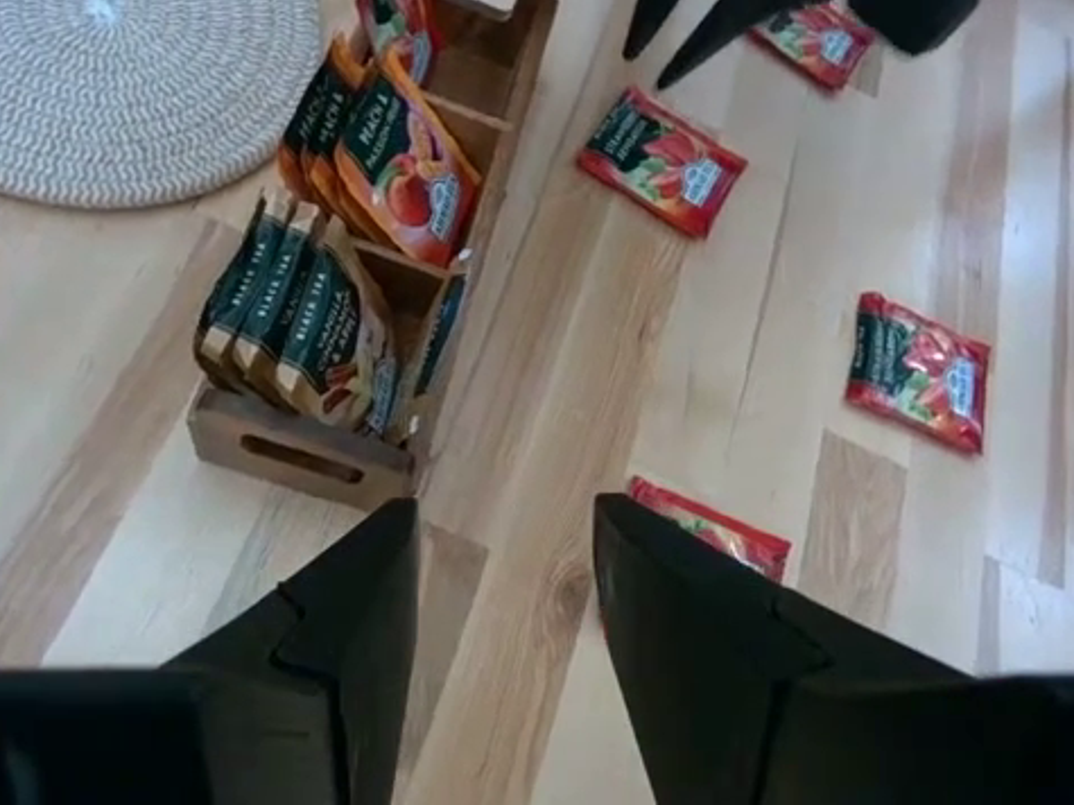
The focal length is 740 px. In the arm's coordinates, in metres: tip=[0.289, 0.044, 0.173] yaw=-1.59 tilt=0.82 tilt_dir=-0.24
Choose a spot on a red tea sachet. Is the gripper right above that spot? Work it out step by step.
Red tea sachet: pixel (654, 159)
Spot straight below the gripper: (363, 663)
Error right in the image ≈ 0.132 m
Error up in the image ≈ 0.244 m
Image right, in the arm's axes = (cos(yaw), sin(yaw)) = (cos(-1.59), sin(-1.59)) = (-0.019, -1.000)
Image up, in the arm's axes = (-sin(yaw), cos(yaw)) = (1.000, -0.019)
Move = error right × image right + error up × image up = 0.132 × (-0.019, -1.000) + 0.244 × (1.000, -0.019) = (0.241, -0.137) m
New position = tip + move = (0.289, 0.044) + (0.241, -0.137) = (0.530, -0.093) m
Length of the move = √(0.241² + (-0.137)²) = 0.277 m
Lined up (within 0.02 m)? 0.277 ≥ 0.02, so no
